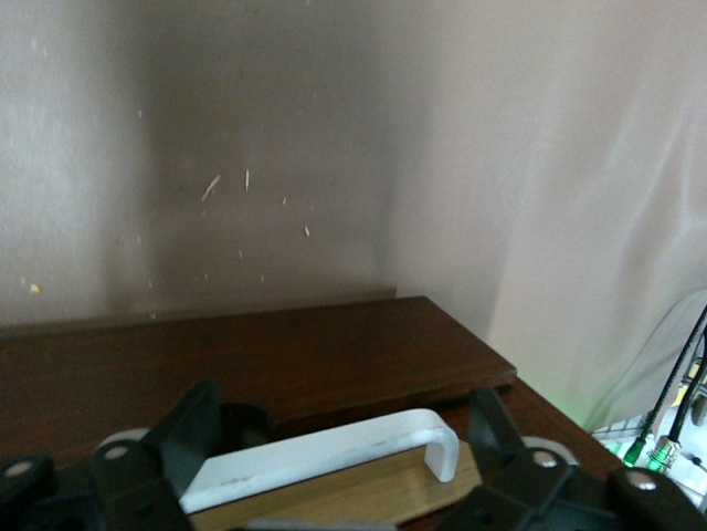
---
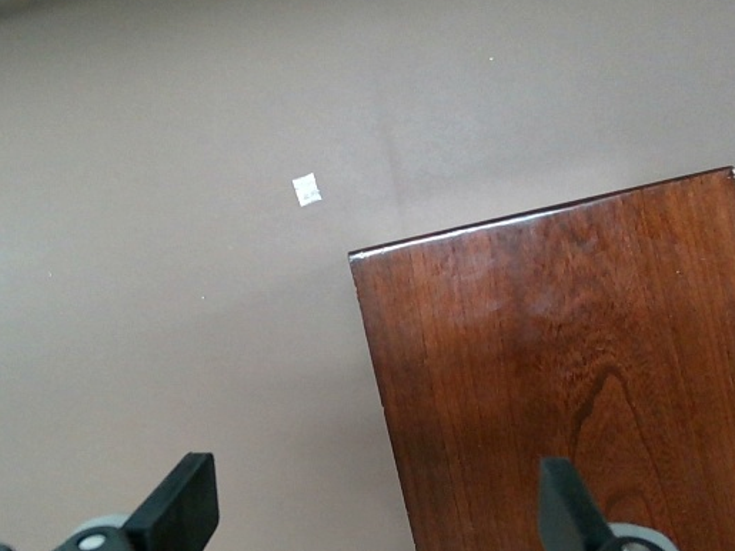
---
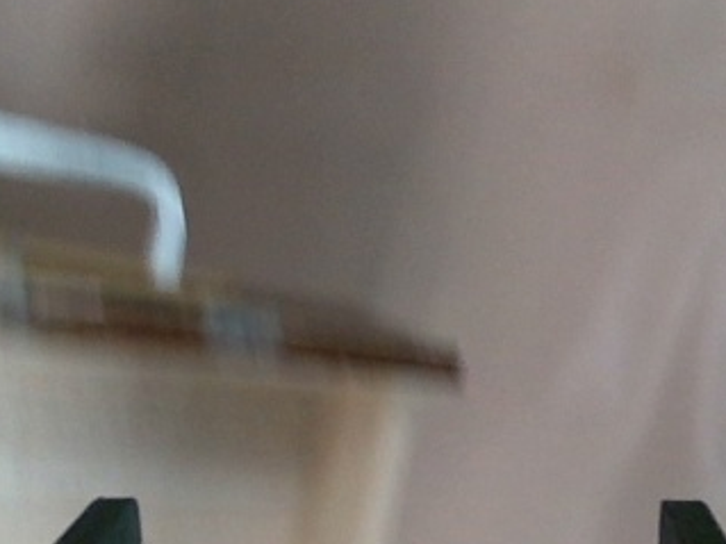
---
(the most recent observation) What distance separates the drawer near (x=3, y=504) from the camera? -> ~395 mm
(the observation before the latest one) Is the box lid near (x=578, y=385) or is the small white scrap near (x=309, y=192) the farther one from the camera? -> the small white scrap
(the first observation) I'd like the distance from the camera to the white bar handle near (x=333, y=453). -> ~143 mm
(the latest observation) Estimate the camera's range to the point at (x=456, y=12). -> ~436 mm
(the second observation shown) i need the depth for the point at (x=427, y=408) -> ~380 mm
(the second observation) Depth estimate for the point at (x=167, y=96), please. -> ~597 mm
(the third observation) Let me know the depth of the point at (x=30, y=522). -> ~401 mm
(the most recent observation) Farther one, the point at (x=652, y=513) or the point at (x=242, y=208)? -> the point at (x=652, y=513)
